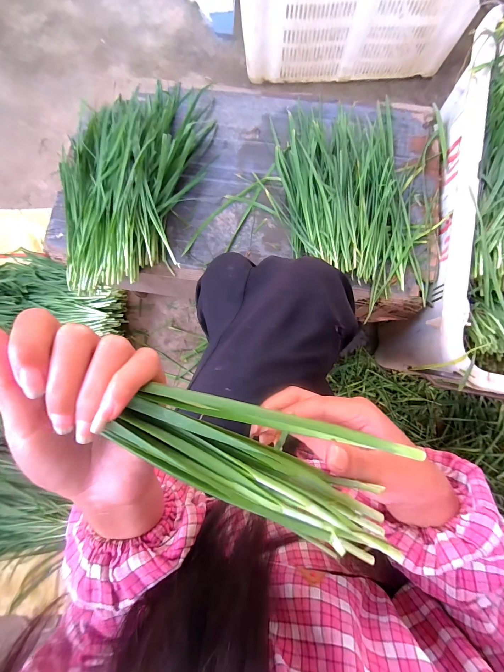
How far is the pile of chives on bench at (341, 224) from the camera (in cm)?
51.4
